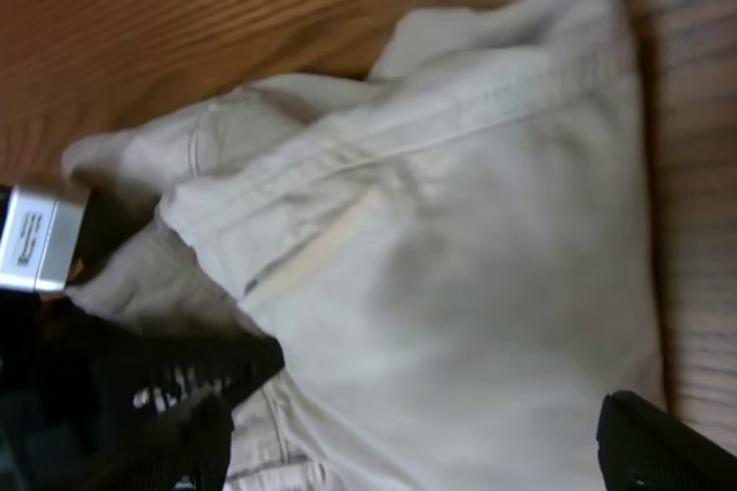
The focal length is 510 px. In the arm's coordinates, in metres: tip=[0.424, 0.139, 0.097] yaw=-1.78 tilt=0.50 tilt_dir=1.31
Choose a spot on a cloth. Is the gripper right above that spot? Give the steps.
Cloth: at (402, 210)
Going straight down, the gripper lands at: (544, 244)
Gap right in the picture ≈ -0.050 m
Gap up in the picture ≈ 0.005 m
Picture right, in the arm's axes = (cos(yaw), sin(yaw)) = (cos(-1.78), sin(-1.78)) = (-0.208, -0.978)
Picture up, in the arm's axes = (-sin(yaw), cos(yaw)) = (0.978, -0.208)
Move = gap right · picture right + gap up · picture up = -0.050 · (-0.208, -0.978) + 0.005 · (0.978, -0.208) = (0.015, 0.048) m
Target = tip + move = (0.424, 0.139) + (0.015, 0.048) = (0.439, 0.187) m
Distance to move = √(0.015² + 0.048²) = 0.050 m
Lined up (within 0.02 m)? 0.050 ≥ 0.02, so no
